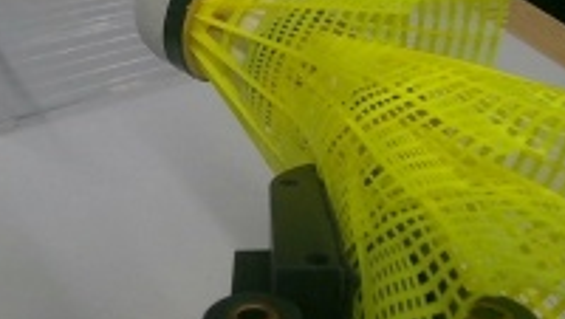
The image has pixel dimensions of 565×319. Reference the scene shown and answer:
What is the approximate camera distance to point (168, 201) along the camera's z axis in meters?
0.249

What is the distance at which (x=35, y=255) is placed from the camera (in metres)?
0.219

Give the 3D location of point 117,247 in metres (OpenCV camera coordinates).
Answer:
(-0.062, 0.033, 0.228)

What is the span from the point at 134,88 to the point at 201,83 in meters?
0.034

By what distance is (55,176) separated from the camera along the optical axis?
9.78 inches

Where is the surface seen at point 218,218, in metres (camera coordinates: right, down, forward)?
(-0.026, 0.024, 0.247)

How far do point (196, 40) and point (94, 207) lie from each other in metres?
0.125

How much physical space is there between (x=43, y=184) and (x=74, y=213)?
20mm

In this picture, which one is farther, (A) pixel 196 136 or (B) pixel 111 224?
(A) pixel 196 136

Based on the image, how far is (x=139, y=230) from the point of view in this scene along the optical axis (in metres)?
0.236

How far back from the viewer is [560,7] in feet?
5.292

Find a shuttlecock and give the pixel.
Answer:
(419,122)

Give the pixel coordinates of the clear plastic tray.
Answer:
[35, 23]

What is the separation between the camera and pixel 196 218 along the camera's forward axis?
245mm

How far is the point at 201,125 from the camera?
0.945ft

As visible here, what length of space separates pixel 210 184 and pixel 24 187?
0.074 metres

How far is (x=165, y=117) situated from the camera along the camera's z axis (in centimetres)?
28.8

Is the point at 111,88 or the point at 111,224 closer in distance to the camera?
the point at 111,224
